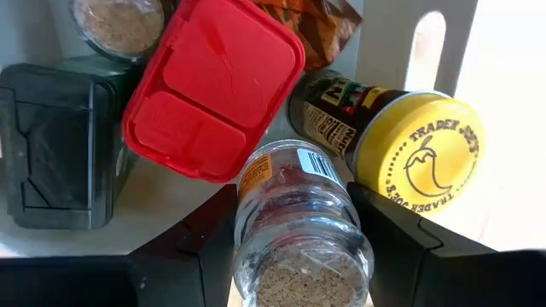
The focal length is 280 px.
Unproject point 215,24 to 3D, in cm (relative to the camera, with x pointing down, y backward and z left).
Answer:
(-4.2, -9.2, 1.8)

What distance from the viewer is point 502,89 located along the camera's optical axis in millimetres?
236

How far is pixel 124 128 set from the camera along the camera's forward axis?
3.74 inches

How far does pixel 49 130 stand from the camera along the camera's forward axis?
9.2 cm

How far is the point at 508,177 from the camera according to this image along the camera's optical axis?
27.7 cm

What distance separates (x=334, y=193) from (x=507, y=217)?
1.082 ft

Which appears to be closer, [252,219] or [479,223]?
[252,219]

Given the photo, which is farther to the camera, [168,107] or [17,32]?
[17,32]

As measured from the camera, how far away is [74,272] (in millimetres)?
35

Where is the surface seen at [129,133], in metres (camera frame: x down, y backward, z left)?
(-0.006, -0.095, 0.049)

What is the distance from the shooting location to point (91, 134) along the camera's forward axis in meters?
0.095

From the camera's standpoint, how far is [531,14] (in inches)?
8.52

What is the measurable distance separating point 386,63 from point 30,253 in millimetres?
279

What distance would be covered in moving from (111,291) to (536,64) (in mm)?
331

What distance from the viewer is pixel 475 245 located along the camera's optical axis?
0.061 meters

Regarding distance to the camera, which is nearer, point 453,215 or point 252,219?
point 252,219

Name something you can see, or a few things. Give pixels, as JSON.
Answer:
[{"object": "glass spice jar", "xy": [294, 225]}]

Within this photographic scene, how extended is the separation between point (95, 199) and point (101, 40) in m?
0.060
